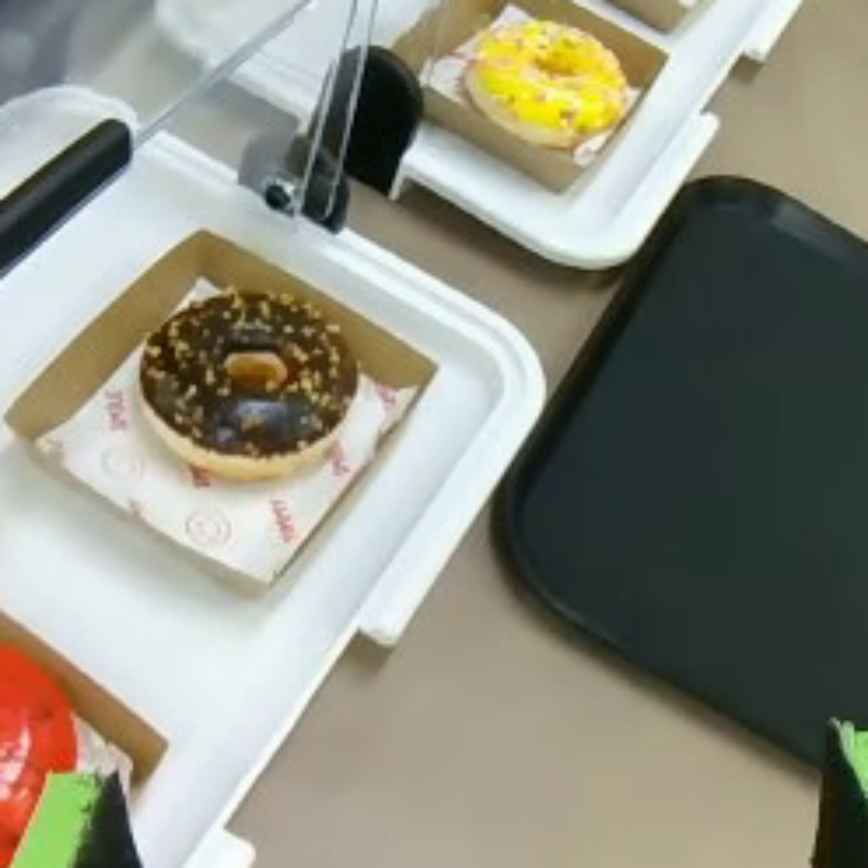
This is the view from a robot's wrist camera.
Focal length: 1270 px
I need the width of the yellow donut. 9.3cm.
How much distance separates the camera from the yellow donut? 70.1cm.
